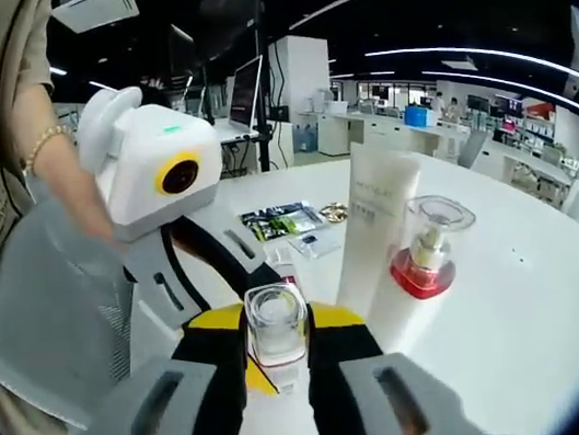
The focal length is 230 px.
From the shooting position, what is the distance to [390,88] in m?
4.597

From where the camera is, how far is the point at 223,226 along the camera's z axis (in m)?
0.153

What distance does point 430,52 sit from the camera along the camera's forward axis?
3.327 m

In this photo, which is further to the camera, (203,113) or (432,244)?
(203,113)

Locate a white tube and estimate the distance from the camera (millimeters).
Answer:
[373,227], 153 millimeters

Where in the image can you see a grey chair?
(51, 315)

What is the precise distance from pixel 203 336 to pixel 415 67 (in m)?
6.235

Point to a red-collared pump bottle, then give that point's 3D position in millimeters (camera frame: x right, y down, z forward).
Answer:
(421,267), at (77, 30, 115)

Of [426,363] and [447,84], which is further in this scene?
[447,84]

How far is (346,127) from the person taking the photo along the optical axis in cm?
363.4

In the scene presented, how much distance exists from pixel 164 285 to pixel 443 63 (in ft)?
20.507

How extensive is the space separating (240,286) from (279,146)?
2134mm

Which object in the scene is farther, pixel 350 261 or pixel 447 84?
pixel 447 84

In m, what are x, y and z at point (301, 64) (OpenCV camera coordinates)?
(0.282, -3.073, 3.897)

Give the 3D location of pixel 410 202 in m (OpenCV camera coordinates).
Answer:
(0.073, -0.008, 0.125)

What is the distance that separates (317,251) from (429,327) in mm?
203

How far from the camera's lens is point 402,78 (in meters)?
4.514

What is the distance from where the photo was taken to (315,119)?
3994mm

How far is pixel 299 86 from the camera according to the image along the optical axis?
159.23 inches

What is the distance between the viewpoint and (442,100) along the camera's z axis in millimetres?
4004
